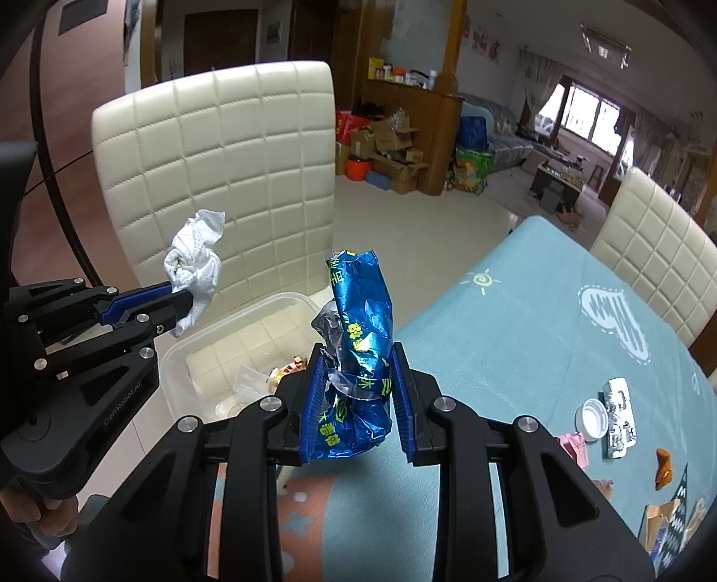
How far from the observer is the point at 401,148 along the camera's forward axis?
1958 millimetres

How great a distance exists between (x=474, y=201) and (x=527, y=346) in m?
2.33

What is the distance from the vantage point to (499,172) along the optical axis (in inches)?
117.00

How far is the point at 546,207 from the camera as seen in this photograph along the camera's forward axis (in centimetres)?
240.8

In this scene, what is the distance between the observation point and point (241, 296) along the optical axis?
521mm

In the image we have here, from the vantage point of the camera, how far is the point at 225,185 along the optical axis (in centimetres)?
37.4

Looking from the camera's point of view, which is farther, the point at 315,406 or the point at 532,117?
the point at 532,117

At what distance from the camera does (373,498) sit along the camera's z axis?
0.13m

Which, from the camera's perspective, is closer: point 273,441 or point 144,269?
point 273,441

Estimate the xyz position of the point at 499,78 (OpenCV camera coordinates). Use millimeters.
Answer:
(2449, -3598, 3258)

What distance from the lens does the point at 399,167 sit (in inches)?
77.96

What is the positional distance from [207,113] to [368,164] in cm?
201.9

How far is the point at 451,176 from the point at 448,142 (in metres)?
0.45

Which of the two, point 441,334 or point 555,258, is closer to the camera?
point 441,334

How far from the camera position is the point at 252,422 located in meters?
0.07

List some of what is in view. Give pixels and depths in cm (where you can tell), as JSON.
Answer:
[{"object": "bin", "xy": [179, 358], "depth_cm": 35.0}, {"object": "tissue", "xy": [195, 255], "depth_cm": 15.2}, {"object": "crumpled blue foil snack wrapper", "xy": [359, 322], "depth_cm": 10.4}, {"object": "pink scrap", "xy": [574, 446]}, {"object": "teal cloth", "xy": [516, 340], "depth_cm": 22.9}, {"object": "orange wrapper", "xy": [663, 468]}]

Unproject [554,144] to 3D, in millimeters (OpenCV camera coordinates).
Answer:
(3897, -2839, 3898)

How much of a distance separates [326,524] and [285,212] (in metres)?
0.46
